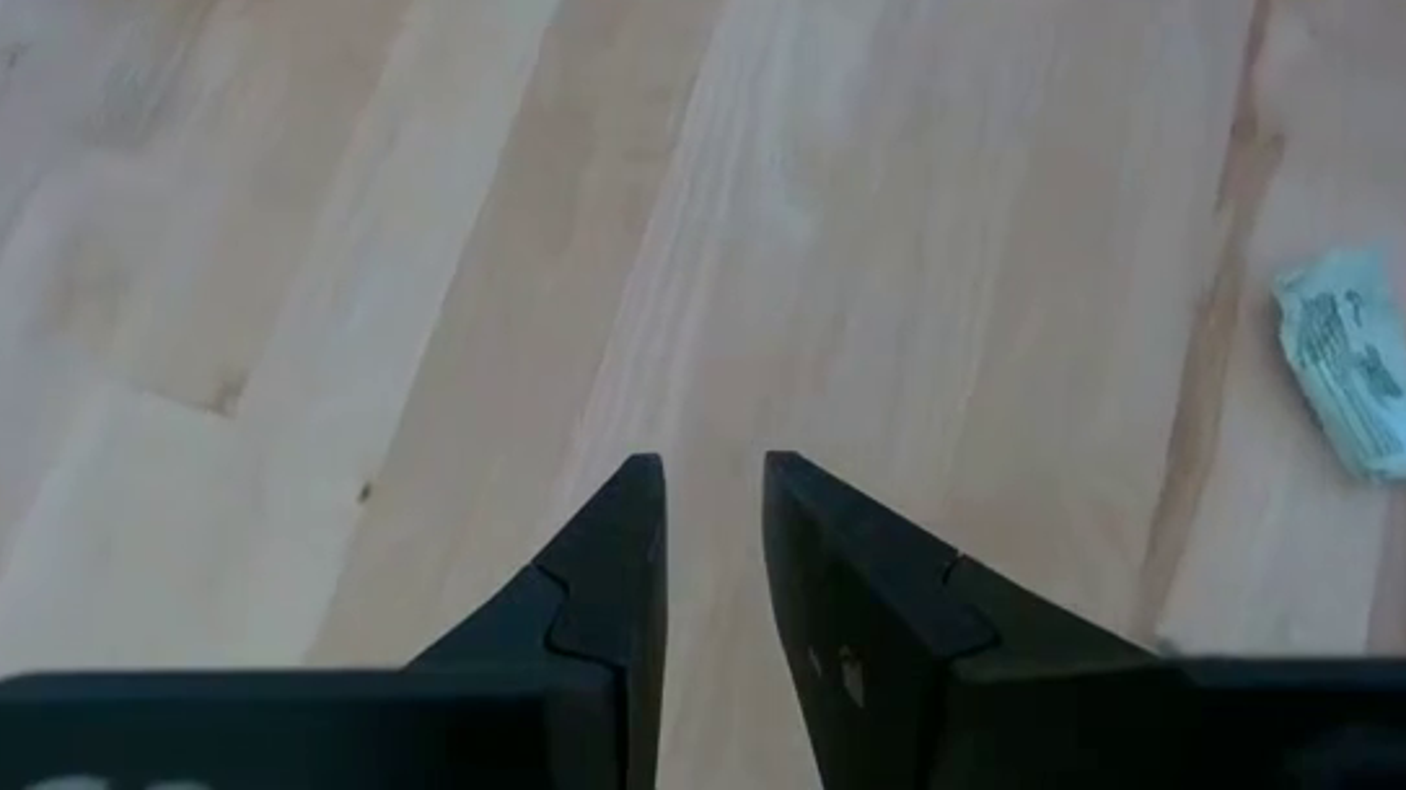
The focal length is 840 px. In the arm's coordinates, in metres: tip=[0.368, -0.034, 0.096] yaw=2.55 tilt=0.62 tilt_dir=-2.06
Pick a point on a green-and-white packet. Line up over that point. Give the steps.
Green-and-white packet: pixel (1378, 405)
Spot straight below the gripper: (700, 521)
Gap right in the image ≈ 0.158 m
Gap up in the image ≈ 0.025 m
Image right, in the arm's axes = (cos(yaw), sin(yaw)) = (cos(2.55), sin(2.55)) = (-0.830, 0.558)
Image up, in the arm's axes = (-sin(yaw), cos(yaw)) = (-0.558, -0.830)
Move = gap right × image right + gap up × image up = 0.158 × (-0.830, 0.558) + 0.025 × (-0.558, -0.830) = (-0.145, 0.067) m
Target = tip + move = (0.368, -0.034) + (-0.145, 0.067) = (0.223, 0.033) m
Distance to move = √((-0.145)² + 0.067²) = 0.160 m
Lined up before the move (within 0.02 m)? 0.160 ≥ 0.02, so no
